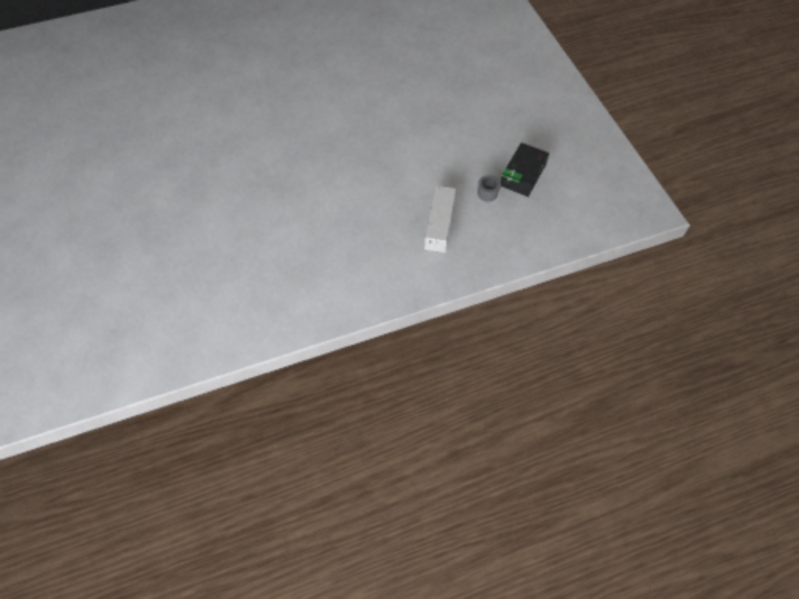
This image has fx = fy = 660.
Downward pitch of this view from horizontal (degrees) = 60
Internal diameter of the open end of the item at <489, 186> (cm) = 2
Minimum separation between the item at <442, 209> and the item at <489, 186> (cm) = 3
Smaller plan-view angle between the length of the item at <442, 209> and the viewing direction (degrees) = 11
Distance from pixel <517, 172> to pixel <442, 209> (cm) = 12
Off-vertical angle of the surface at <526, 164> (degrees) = 90
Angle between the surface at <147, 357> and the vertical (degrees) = 90
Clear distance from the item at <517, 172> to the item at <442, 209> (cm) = 7
